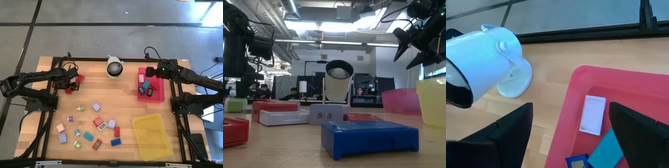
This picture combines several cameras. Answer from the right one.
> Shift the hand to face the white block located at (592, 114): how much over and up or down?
right by 47 millimetres, down by 81 millimetres
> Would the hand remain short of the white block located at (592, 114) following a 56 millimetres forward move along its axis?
yes
